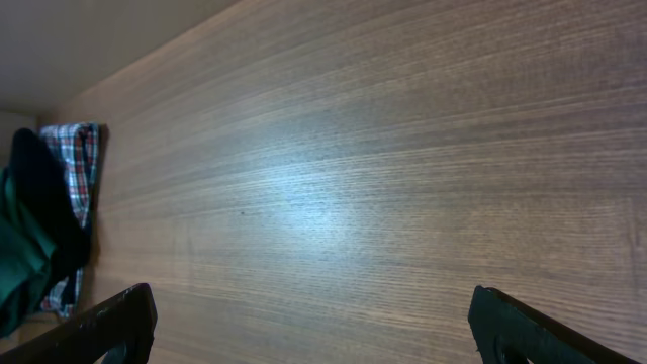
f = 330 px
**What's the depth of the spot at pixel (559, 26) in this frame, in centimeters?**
~23.1cm

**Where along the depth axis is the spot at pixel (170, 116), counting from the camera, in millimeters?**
~495mm

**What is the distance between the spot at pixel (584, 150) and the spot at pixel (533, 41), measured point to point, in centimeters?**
~8.7cm

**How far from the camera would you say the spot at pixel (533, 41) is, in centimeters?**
~24.0cm

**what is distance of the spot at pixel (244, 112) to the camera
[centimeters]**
~40.4cm

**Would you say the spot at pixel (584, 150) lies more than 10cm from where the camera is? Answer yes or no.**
Yes

